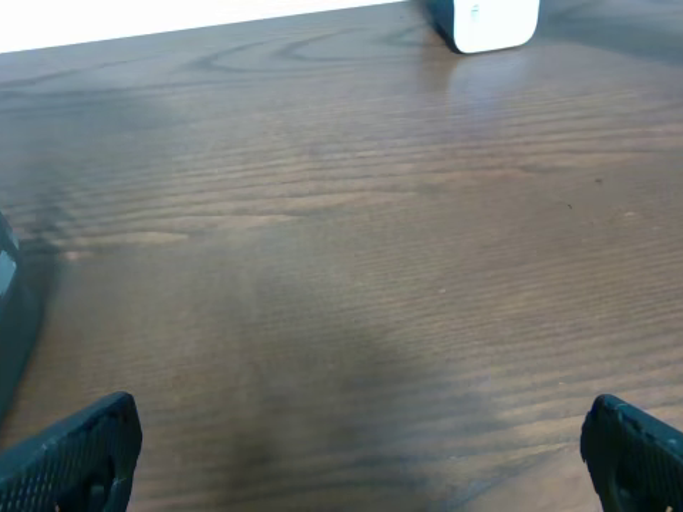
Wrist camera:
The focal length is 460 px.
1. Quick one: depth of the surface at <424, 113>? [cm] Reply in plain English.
Seen from the camera, the surface at <424, 113> lies at a depth of 39.2 centimetres.
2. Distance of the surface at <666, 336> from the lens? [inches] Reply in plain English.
From the viewpoint of this photo, the surface at <666, 336> is 9.4 inches away.
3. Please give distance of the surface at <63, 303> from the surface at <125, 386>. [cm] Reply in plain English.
A straight line from the surface at <63, 303> to the surface at <125, 386> would be 7.4 centimetres long.
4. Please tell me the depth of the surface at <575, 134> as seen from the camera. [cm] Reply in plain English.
In camera coordinates, the surface at <575, 134> has a depth of 36.5 centimetres.
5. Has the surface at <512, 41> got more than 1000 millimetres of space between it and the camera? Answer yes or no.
No.
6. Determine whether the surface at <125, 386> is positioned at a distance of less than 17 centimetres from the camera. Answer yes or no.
No.
